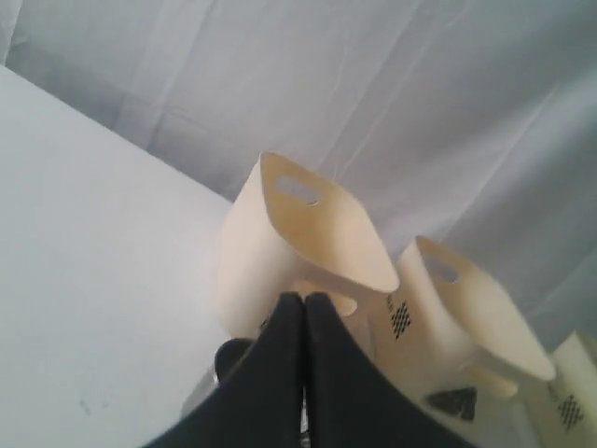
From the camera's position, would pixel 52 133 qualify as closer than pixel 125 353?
No

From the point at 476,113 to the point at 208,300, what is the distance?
0.511 meters

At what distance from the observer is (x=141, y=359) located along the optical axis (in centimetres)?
42.7

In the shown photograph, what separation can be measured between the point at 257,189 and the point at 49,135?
33.2cm

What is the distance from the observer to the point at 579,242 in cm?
81.6

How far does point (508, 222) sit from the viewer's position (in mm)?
815

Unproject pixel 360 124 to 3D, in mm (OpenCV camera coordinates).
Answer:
(106, -132, 769)

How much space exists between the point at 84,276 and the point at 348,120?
0.475 m

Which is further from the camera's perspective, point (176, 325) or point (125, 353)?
point (176, 325)

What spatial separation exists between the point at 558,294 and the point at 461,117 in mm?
397

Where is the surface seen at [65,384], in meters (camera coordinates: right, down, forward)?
(-0.184, 0.144, 0.369)

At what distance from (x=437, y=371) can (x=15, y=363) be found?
42.8 cm

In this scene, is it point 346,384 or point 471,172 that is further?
point 471,172

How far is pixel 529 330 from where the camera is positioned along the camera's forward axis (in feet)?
2.059

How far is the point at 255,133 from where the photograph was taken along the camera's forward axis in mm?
793

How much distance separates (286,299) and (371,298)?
39.6 cm

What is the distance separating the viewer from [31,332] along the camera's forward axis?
388 mm

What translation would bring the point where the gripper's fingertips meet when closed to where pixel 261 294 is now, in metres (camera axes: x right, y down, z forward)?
(-0.039, 0.063, 0.356)

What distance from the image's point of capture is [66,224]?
0.516 metres

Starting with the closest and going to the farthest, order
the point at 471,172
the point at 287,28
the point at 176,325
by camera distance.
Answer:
the point at 176,325 → the point at 287,28 → the point at 471,172

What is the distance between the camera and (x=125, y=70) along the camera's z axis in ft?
2.523

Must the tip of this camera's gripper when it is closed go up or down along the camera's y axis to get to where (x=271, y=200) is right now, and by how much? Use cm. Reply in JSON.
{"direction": "up", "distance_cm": 3.6}

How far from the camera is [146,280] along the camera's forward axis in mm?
515

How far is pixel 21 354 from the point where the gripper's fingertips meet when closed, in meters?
0.343

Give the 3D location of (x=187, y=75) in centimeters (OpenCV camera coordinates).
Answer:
(-18.1, -21.2, 76.4)

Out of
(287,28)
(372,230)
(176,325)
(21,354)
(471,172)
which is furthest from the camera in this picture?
(471,172)

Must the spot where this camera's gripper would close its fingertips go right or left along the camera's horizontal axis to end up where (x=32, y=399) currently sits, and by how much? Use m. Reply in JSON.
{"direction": "left", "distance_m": 0.199}
